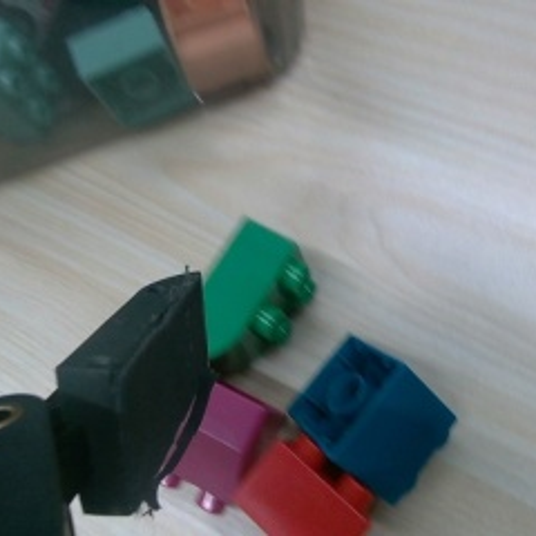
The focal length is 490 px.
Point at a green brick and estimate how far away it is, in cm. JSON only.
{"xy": [121, 52], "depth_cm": 16.6}
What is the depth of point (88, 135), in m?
0.202
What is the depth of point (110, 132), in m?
0.204
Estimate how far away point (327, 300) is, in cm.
17.2
